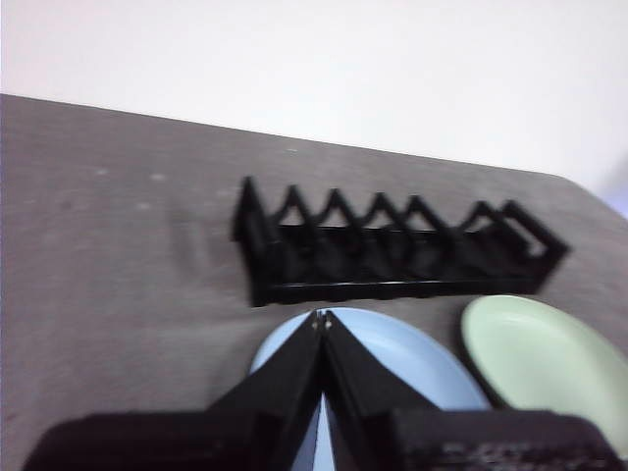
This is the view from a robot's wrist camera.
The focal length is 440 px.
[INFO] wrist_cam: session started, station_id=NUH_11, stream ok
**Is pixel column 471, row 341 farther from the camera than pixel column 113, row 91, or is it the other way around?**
pixel column 113, row 91

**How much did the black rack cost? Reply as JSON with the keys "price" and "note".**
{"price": null, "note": "The photo doesn't show what the rack cost, so I can't tell."}

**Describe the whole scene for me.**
A black slotted rack stands on a dark, speckled surface with a plain white background behind it. In front of it are a light blue plate and a pale green plate. The dark fingers of a gripper reach in from the bottom of the view.

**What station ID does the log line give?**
The log line gives the station ID as NUH_11.

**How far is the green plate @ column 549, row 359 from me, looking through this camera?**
48.9 centimetres

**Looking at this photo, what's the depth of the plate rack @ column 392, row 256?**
52.5 centimetres

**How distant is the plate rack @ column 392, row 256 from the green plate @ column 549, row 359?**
20.2 centimetres

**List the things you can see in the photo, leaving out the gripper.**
Black rack, blue plate, green plate, dark tabletop.

